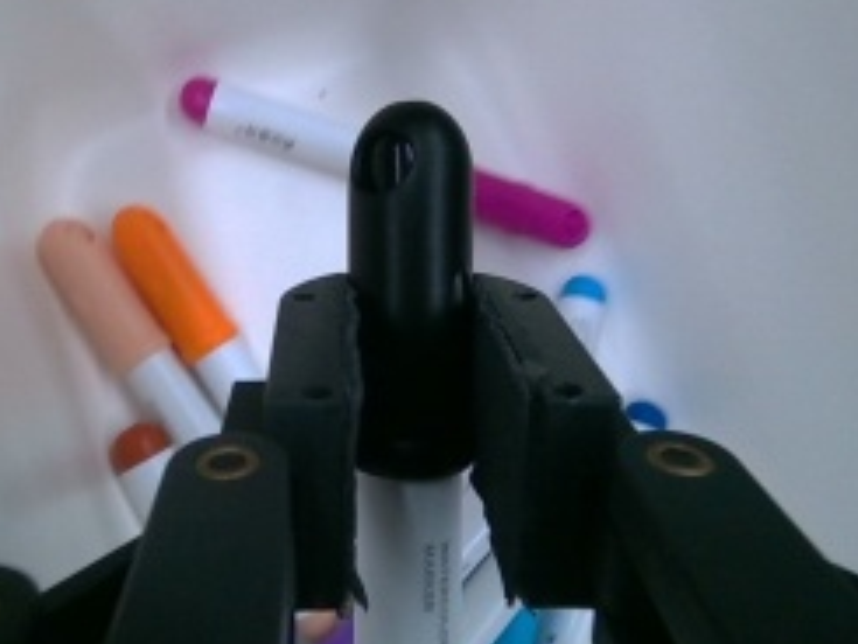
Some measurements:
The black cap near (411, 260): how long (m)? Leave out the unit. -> 0.050
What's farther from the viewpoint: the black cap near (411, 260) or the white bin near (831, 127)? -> white bin
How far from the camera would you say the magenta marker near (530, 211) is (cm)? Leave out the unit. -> 24.4
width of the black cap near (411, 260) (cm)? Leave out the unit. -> 1.5
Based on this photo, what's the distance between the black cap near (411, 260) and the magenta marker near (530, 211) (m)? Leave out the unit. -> 0.155
